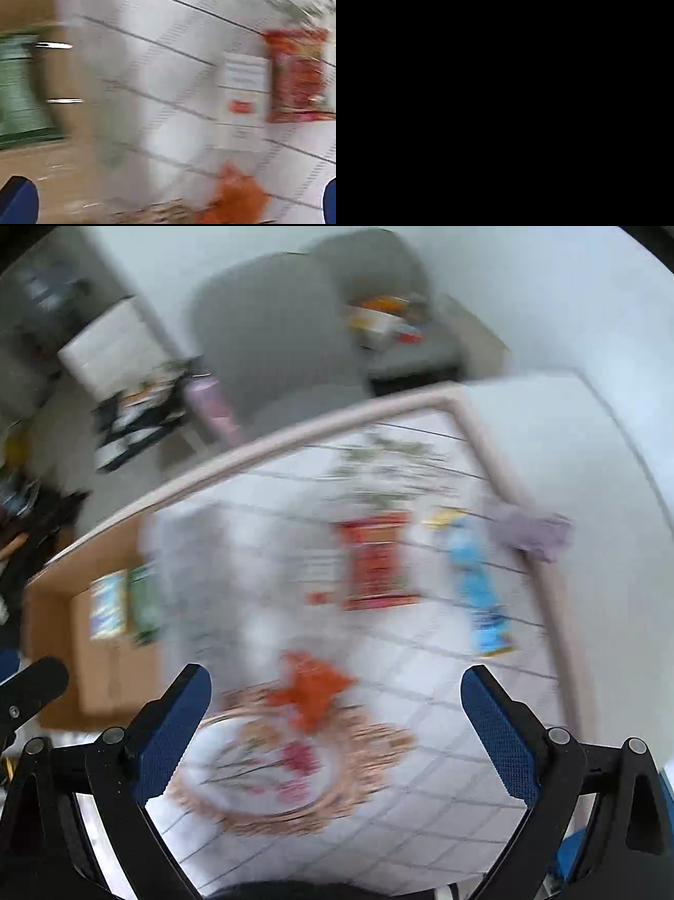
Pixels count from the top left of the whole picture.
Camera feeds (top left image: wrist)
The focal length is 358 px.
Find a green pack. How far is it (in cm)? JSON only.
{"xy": [16, 95], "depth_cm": 29.9}
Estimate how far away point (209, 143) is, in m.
0.366
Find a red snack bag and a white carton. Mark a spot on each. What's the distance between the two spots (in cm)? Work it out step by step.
Red snack bag: at (296, 75), depth ≈ 37.2 cm
White carton: at (241, 87), depth ≈ 38.1 cm
Offset across the image ≈ 6.1 cm
Depth offset = 38.1 - 37.2 = 0.9 cm
Total distance = √(offset across the image² + depth offset²) = √(6.1² + 0.9²) = 6.2 cm
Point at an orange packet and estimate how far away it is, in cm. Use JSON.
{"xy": [229, 218], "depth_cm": 30.5}
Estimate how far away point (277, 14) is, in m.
0.412
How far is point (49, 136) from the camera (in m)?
0.318
